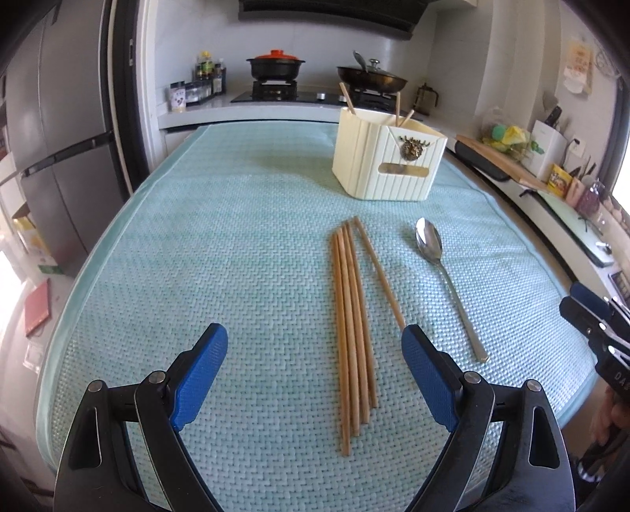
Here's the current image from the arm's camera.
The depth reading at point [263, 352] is 18.3 centimetres.
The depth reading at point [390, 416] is 14.9 centimetres.
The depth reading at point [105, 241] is 25.0 centimetres.
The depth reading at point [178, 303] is 20.5 centimetres.
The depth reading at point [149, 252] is 24.7 centimetres.
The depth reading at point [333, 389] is 16.5 centimetres.
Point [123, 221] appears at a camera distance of 28.3 centimetres.
